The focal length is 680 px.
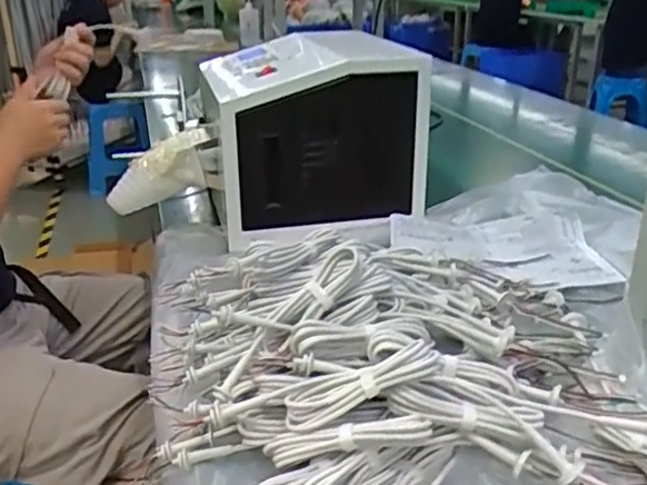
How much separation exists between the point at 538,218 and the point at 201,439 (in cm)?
64.3

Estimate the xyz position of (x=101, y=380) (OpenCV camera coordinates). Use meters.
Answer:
(-0.334, 0.208, 1.023)

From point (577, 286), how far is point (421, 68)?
0.361 metres

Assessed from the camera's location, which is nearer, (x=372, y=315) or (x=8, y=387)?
(x=372, y=315)

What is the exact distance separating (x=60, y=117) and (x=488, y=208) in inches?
27.38

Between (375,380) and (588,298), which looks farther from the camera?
(588,298)

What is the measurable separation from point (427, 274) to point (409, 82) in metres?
0.288

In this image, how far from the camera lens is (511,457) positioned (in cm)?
55.3

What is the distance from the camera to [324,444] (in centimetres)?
55.2

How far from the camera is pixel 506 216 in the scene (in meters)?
1.049

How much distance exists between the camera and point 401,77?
0.954m

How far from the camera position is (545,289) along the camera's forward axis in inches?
34.49

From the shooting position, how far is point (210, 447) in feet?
1.982

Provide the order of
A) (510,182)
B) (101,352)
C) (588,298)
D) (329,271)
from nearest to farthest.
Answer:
(329,271)
(588,298)
(510,182)
(101,352)

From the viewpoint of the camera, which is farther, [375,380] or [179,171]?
[179,171]

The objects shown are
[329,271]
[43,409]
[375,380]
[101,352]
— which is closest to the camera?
[375,380]

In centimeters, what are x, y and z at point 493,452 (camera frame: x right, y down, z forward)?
(13.9, 17.1, 55.5)

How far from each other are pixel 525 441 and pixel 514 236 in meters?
0.526

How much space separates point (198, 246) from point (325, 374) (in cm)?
52.0

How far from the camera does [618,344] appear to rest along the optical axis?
0.682m

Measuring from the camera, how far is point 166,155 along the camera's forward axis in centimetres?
96.9

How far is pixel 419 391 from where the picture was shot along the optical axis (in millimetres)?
557

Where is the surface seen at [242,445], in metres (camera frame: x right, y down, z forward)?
(-0.071, 0.179, 0.598)
